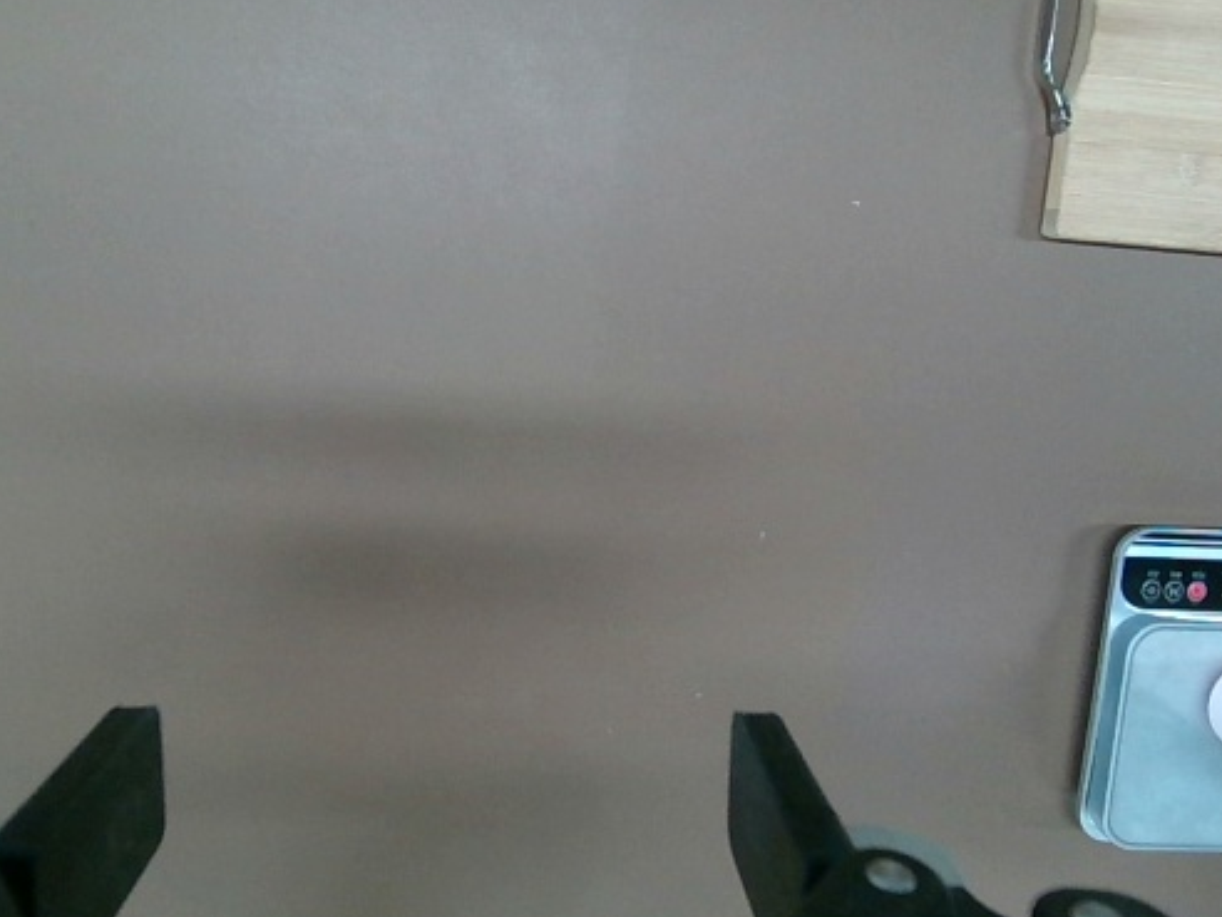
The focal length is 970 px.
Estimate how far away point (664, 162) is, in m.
0.54
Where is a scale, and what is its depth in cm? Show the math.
Pixel: (1203, 600)
Endpoints: (1188, 530), (1188, 848)
Size in the image = 848 − 530 = 318 px
Physical size ≈ 19.7 cm
Distance from the camera = focal length × physical size / size in the image = 970 × 19.7 / 318 = 60.1 cm
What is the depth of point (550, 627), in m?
0.57
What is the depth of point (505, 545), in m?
0.56
